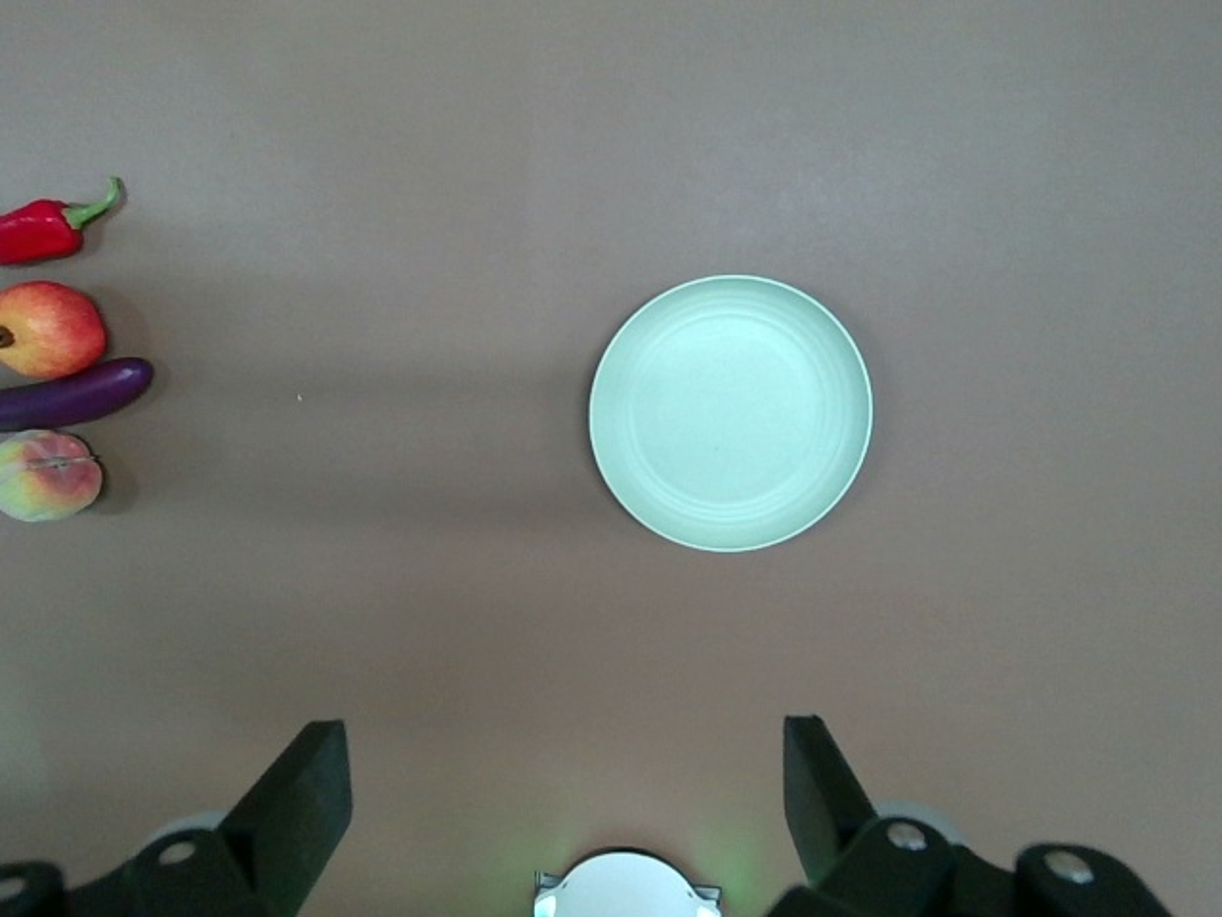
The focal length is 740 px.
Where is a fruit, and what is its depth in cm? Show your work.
Location: (52, 333)
Edges: (53, 283), (53, 377)
Span in pixels = 377 − 283 = 94 px
Real span ≈ 7.4 cm
Depth = focal length × real span / span in pixels = 740 × 7.4 / 94 = 58.3 cm
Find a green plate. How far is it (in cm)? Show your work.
Location: (732, 405)
Edges: (590, 413), (871, 413)
Span in pixels = 871 − 590 = 281 px
Real span ≈ 22.4 cm
Depth = focal length × real span / span in pixels = 740 × 22.4 / 281 = 59.0 cm
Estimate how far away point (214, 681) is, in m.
0.712
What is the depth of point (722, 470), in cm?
61.5
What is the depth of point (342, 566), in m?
0.672
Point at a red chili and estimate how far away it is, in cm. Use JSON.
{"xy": [41, 230], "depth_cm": 58.3}
